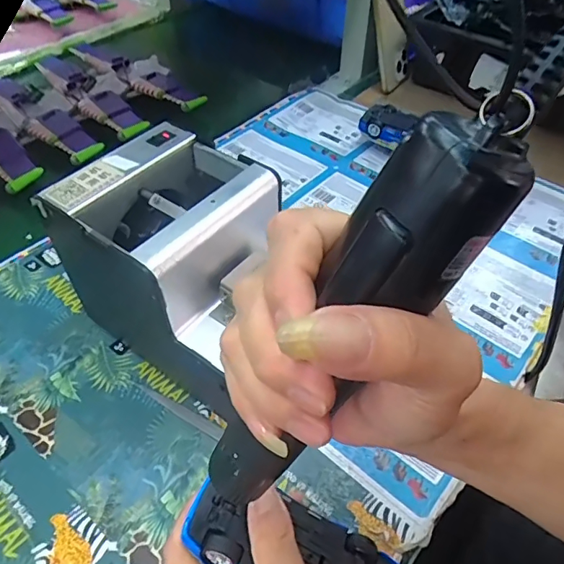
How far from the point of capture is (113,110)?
2.132 feet

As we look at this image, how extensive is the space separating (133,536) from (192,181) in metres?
0.27

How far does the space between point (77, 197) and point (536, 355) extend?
0.39 meters

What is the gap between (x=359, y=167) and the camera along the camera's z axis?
1.962 ft

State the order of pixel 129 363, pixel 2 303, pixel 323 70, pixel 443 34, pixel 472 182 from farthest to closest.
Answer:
pixel 323 70 → pixel 443 34 → pixel 2 303 → pixel 129 363 → pixel 472 182

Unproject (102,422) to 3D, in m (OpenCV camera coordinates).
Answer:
(-0.141, 0.110, 0.376)

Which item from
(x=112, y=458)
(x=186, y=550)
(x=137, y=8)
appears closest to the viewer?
(x=186, y=550)

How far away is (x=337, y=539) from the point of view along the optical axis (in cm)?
27.9

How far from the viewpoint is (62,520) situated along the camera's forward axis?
32.7cm

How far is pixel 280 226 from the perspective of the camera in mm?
167

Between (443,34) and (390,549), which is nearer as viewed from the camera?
(390,549)

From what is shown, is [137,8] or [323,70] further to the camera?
[137,8]

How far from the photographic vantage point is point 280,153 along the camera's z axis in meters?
0.62

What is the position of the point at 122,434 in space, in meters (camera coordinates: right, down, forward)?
(-0.123, 0.117, 0.369)

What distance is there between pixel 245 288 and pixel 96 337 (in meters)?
0.30

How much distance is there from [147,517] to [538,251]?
437mm

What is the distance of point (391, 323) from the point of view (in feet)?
0.44

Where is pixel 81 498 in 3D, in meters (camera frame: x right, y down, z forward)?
(-0.140, 0.152, 0.337)

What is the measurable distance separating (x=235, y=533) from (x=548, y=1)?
0.74 metres

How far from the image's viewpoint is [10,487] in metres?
0.34

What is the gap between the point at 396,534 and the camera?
0.32 m

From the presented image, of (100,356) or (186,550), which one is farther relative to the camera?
(100,356)

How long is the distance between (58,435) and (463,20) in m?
0.75
